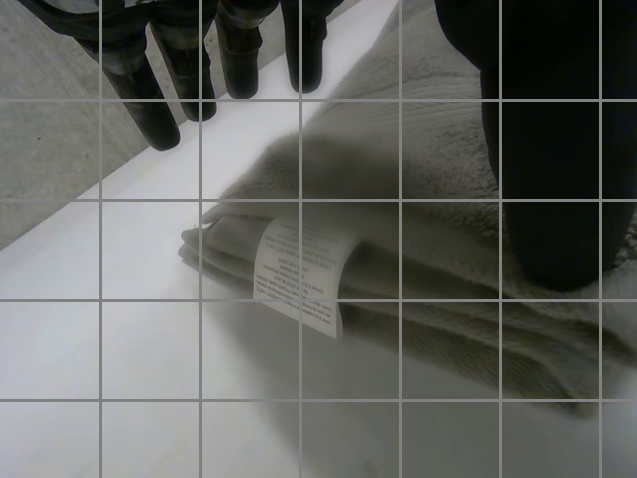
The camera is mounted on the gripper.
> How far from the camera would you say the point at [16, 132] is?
50.6 cm.
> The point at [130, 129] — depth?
58.3 cm.
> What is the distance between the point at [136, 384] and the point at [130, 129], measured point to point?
44.1 cm.
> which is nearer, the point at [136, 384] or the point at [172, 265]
The point at [136, 384].
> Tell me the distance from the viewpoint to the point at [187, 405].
24.8 cm.
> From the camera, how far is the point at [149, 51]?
57.1 cm.
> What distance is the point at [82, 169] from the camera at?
55.8 cm.
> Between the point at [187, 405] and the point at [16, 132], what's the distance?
47.5 cm.
